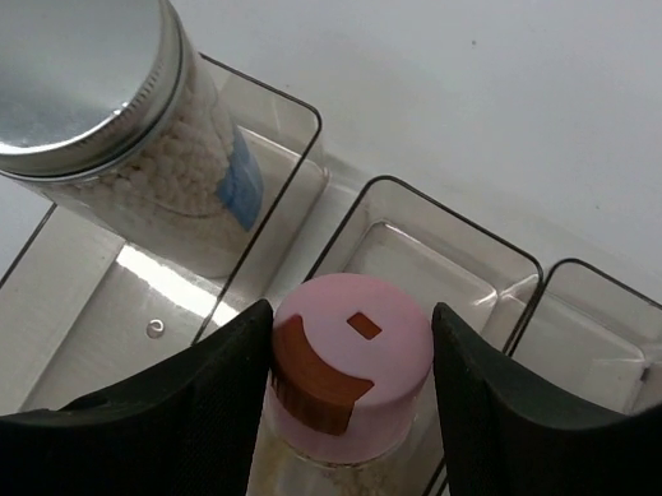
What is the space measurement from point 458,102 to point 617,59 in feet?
0.31

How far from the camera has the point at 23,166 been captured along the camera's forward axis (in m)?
0.11

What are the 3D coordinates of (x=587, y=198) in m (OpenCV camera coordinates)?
(0.134, -0.026, 0.251)

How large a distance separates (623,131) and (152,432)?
278mm

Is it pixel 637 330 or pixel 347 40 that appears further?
pixel 347 40

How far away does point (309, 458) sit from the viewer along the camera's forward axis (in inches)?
5.36

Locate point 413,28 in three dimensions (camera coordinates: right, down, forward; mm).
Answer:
(46, -123, 276)

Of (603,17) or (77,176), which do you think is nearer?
(77,176)

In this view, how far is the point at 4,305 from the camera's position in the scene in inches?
10.09

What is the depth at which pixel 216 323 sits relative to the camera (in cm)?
24.8

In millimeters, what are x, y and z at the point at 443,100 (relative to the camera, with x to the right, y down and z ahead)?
(61, -80, 266)

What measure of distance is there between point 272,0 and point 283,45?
0.03 metres

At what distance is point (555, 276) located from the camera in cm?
24.3

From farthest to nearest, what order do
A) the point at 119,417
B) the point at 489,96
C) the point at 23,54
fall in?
the point at 489,96, the point at 23,54, the point at 119,417

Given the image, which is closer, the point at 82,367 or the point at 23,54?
the point at 23,54

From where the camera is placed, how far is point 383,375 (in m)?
0.12

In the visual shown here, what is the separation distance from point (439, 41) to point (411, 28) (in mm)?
17

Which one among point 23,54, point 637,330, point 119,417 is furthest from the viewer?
point 637,330

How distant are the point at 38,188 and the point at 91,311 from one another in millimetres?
149

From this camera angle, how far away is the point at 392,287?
0.15 meters

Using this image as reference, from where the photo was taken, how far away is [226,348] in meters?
0.11

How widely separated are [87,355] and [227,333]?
0.16m

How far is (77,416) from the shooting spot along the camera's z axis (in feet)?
0.22
